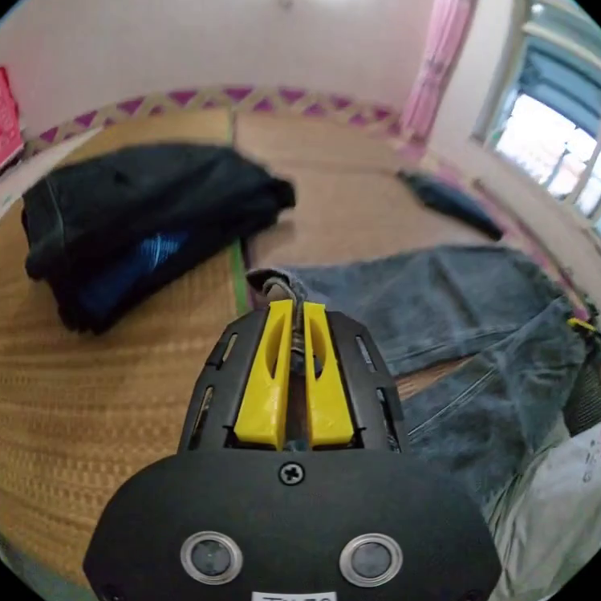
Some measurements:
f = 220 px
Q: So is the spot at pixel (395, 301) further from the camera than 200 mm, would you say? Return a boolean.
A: true
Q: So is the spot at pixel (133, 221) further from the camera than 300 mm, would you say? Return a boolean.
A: false
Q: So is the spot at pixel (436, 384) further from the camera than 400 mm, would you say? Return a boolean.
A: false
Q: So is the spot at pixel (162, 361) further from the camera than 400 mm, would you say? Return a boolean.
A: false
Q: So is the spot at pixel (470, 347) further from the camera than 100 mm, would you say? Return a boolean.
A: true
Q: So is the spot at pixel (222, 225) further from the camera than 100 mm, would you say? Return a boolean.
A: true
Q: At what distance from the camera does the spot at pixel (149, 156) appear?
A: 266 mm
